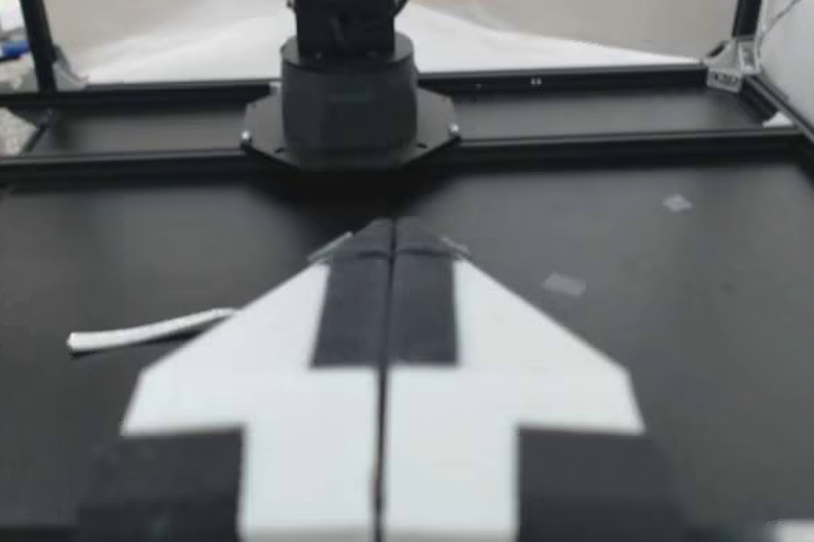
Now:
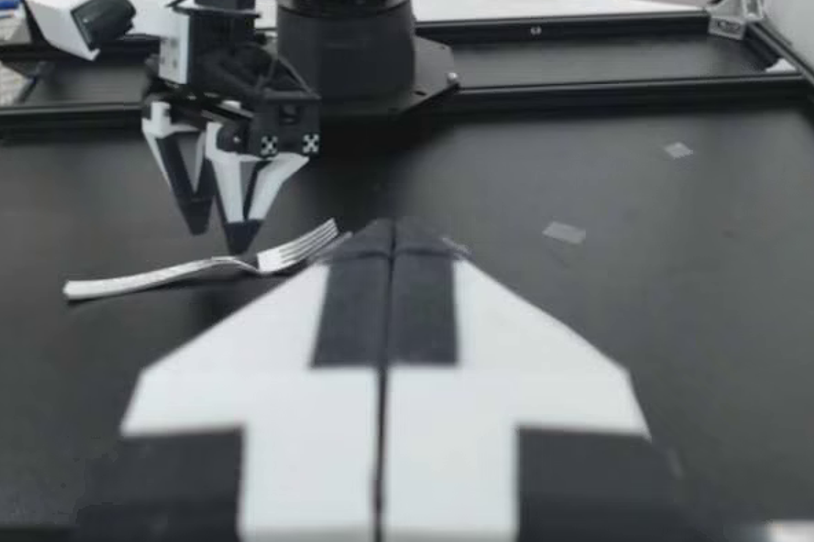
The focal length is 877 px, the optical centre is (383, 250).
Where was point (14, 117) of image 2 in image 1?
[21, 167]
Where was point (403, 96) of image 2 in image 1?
[405, 149]
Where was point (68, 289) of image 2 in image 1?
[72, 342]
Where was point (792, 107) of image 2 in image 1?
[790, 161]
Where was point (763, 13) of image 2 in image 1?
[760, 66]
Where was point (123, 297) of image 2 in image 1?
[126, 350]
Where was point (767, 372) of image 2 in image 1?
[768, 430]
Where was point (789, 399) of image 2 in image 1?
[790, 458]
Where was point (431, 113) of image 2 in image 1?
[432, 165]
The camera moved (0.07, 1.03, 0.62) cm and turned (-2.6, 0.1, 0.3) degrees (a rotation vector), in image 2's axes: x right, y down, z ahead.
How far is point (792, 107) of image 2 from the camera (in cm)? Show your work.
Same point in image 1: (790, 161)
Lens distortion: small
With the camera's turn undone = (790, 161) rotated by (2.6, -0.1, -0.3) degrees = (790, 119)
Parallax in y = 119 - 107 = 12 px
Pixels from centre = 119 - 250 = -131 px
Depth = (focal length · move down - pixels from centre · move ahead) / parallax = (877 · 1.03 - (-131) · 0.62) / 12 = (903.31 - (-81.22)) / 12 = 984.53 / 12 = 82.0 cm
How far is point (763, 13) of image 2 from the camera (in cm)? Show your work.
Same point in image 1: (760, 66)
Lens distortion: small
With the camera's turn undone = (760, 66) rotated by (2.6, -0.1, -0.3) degrees = (761, 22)
Parallax in y = 22 - 13 = 9 px, too small to triangulate
Depth by eye ≈ 97.7 cm
